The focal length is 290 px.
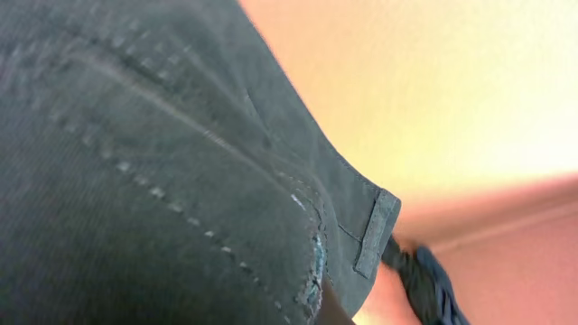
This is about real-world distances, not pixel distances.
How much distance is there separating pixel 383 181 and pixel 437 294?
0.386 metres

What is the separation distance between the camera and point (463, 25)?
0.359 meters

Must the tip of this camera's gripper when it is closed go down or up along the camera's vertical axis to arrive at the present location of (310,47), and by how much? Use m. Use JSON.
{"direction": "up", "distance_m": 0.174}

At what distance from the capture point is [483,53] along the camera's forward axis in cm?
39.8

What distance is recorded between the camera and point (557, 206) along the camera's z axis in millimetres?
920

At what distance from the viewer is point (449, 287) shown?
85.0 cm

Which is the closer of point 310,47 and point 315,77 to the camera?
point 310,47

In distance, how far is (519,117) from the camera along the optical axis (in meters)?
0.527

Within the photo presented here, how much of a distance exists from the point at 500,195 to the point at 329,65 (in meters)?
0.701

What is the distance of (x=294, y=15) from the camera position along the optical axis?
1.049ft

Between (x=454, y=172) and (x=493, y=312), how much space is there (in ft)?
1.936

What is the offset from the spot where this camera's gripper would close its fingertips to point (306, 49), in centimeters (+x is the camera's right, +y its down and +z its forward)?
(2.2, -17.2, 25.9)

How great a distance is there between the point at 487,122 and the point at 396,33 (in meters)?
0.295

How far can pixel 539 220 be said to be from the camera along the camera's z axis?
94.1cm

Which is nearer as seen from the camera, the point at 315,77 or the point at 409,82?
the point at 315,77

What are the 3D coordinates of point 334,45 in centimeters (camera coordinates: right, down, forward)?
(5.5, -14.3, 35.5)

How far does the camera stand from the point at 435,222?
876 mm

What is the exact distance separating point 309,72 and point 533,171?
2.194ft

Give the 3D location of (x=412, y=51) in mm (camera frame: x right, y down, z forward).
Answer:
(159, -145, 378)

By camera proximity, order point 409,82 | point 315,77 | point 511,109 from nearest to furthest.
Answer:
point 315,77
point 409,82
point 511,109

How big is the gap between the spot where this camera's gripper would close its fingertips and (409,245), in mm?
973

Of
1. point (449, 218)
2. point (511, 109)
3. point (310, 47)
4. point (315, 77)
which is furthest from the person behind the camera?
point (449, 218)

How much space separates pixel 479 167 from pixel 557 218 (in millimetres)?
533

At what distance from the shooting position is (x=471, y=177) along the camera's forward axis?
2.244ft

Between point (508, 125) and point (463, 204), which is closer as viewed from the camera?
point (508, 125)

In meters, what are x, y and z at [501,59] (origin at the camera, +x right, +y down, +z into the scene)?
(0.301, -0.148, 0.411)
